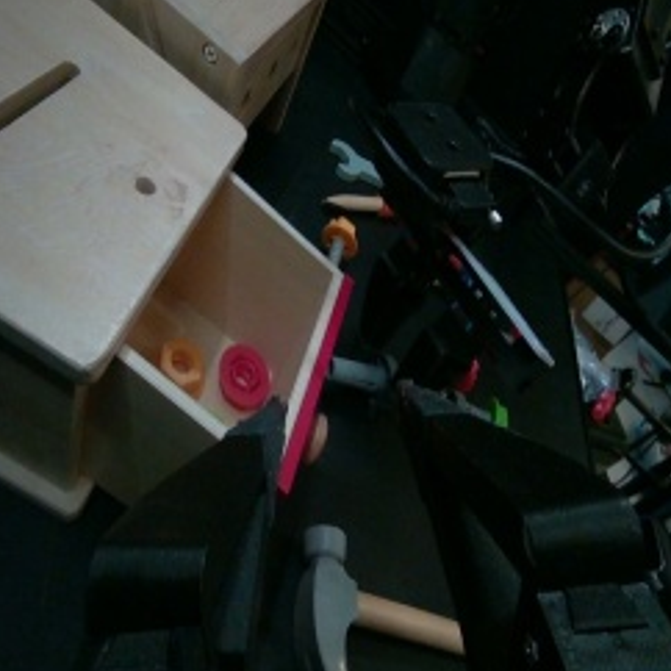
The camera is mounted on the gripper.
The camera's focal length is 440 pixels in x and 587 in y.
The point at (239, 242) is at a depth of 26.3 cm.
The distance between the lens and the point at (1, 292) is 13.8 cm.
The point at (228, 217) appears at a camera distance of 25.6 cm.
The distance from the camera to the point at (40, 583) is 20.2 cm.
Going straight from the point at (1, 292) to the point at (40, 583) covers 12.2 cm.
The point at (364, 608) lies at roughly 25.2 cm from the camera.
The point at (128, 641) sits 6.8 cm from the camera.
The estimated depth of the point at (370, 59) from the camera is 65.2 cm.
